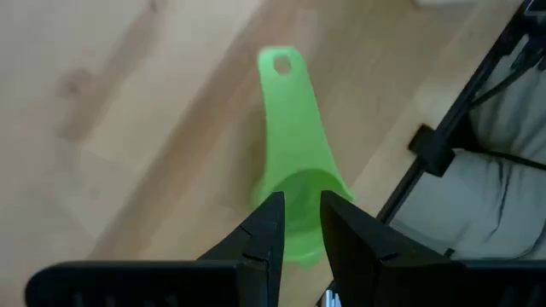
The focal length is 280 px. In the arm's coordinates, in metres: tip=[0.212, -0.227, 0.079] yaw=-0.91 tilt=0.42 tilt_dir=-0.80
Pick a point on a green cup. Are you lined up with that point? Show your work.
Green cup: at (300, 171)
Spot straight below the gripper: (237, 149)
Gap right in the image ≈ 0.030 m
Gap up in the image ≈ -0.010 m
Image right, in the arm's axes = (cos(yaw), sin(yaw)) = (cos(-0.91), sin(-0.91)) = (0.614, -0.790)
Image up, in the arm's axes = (-sin(yaw), cos(yaw)) = (0.790, 0.614)
Move = gap right × image right + gap up × image up = 0.030 × (0.614, -0.790) + (-0.010) × (0.790, 0.614) = (0.011, -0.030) m
Target = tip + move = (0.212, -0.227) + (0.011, -0.030) = (0.223, -0.257) m
Length of the move = √(0.011² + (-0.030)²) = 0.032 m
Lined up (within 0.02 m)? 0.032 ≥ 0.02, so no
